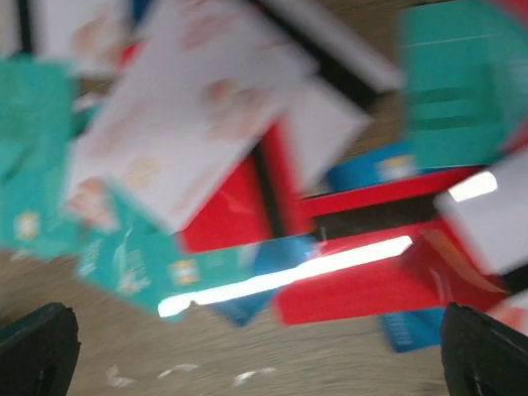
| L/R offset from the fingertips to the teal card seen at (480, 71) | 7 centimetres to the right |
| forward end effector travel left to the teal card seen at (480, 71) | 6 centimetres |
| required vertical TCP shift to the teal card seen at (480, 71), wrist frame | 5 centimetres up |
